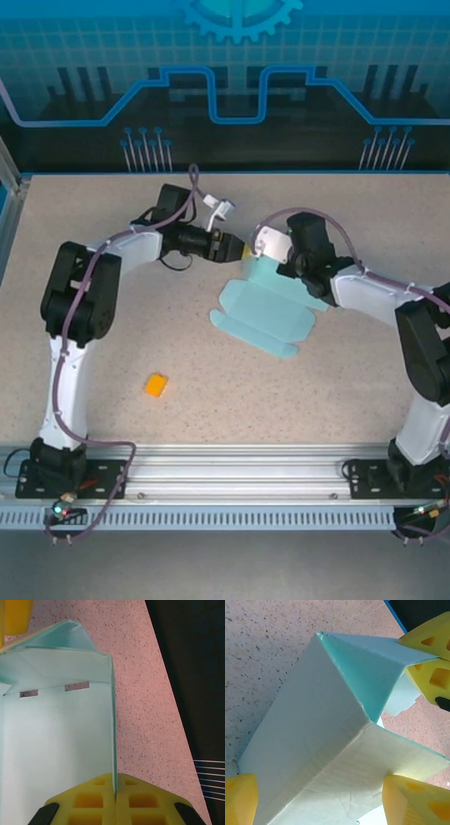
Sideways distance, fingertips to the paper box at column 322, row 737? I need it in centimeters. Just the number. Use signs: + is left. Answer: -0.1
